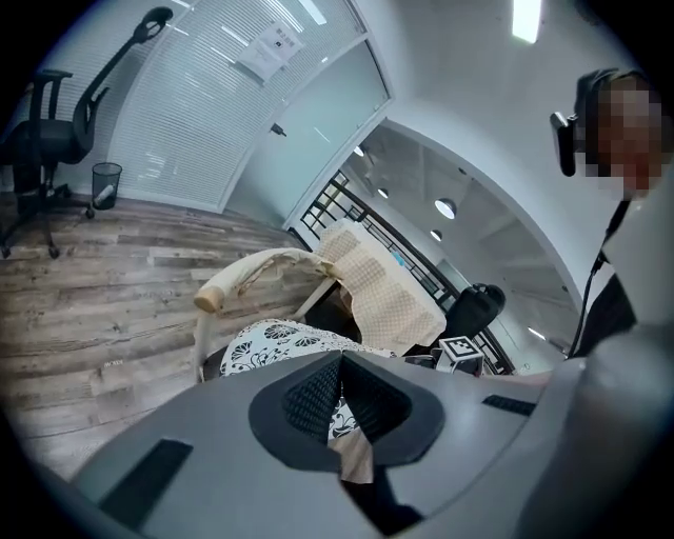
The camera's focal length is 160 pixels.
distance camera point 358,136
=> Estimated at 170 centimeters.
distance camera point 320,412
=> Estimated at 8 centimeters.
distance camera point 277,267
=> Estimated at 31 centimeters.
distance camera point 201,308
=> Estimated at 16 centimeters.
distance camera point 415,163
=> Estimated at 354 centimeters.
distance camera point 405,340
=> Estimated at 70 centimeters.
